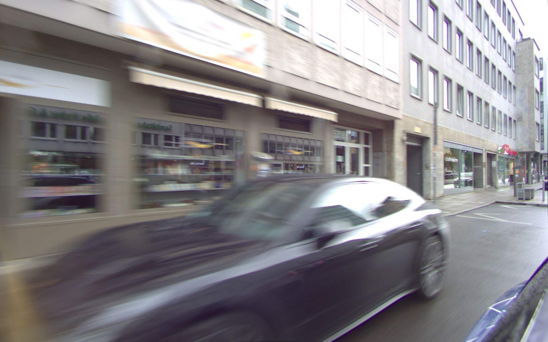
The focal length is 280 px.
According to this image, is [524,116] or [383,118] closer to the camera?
[383,118]

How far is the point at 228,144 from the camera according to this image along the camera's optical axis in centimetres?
766

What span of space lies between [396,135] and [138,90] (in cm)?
997

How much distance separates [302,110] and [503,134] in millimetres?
25014

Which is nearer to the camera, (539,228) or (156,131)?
(539,228)

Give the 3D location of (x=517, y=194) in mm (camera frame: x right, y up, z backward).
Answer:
(13983, -1466, -16058)

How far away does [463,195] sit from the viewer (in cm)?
1500

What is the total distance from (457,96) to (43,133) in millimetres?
20291

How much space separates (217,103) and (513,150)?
2625cm

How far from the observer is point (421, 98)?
44.1 ft

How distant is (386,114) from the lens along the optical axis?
10966 millimetres

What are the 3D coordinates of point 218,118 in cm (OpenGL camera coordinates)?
(-124, 113, -673)

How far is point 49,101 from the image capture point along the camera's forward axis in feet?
15.2

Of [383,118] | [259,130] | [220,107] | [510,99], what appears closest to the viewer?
[220,107]

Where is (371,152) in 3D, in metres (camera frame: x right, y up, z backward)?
(4.34, 0.63, -12.17)

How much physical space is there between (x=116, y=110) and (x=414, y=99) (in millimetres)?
12292

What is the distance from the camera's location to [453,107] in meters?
16.3

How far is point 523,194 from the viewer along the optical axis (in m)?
14.3

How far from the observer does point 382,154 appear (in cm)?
1188

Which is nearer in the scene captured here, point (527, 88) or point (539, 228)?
point (539, 228)

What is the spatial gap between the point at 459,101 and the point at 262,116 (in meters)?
16.0

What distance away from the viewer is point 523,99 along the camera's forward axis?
2898 cm

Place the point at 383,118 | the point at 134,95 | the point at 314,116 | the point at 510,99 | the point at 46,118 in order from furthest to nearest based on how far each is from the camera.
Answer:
the point at 510,99, the point at 383,118, the point at 46,118, the point at 314,116, the point at 134,95
